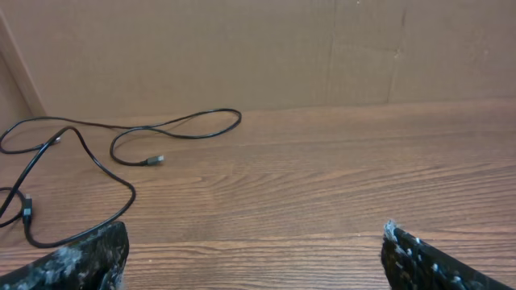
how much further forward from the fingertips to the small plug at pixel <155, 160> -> approx. 304 mm
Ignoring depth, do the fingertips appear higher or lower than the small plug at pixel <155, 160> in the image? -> lower
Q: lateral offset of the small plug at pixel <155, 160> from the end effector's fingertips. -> left 170 mm
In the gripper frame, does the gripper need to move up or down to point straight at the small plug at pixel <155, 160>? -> down
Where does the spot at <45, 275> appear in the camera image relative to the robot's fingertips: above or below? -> below
